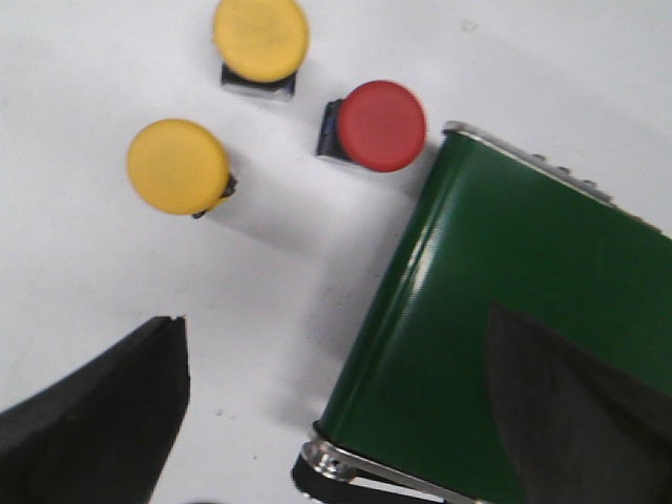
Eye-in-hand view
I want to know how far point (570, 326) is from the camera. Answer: approx. 24.4 centimetres
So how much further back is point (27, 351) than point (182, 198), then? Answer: approx. 6.5 centimetres
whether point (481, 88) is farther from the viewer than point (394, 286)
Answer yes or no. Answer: yes
